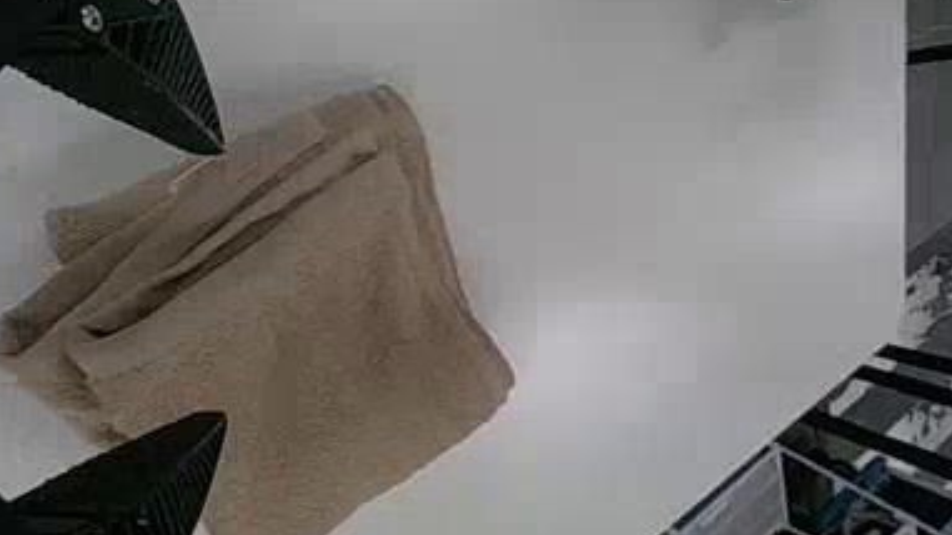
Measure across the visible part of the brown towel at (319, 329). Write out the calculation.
Actual size ≈ 20.3 cm
Edge pixels: (78, 426), (456, 274)
Size in pixels = √((456 − 78)² + (426 − 274)²) = 407 px
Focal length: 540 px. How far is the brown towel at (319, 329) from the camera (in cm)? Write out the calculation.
Distance = focal length × actual size ÷ size in pixels = 540 × 20.3 ÷ 407 = 26.9 cm
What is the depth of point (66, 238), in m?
0.236
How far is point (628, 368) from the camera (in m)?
0.426
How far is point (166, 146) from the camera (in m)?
0.253
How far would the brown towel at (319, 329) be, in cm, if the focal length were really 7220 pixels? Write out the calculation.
Distance = focal length × actual size ÷ size in pixels = 7220 × 20.3 ÷ 407 = 360.1 cm
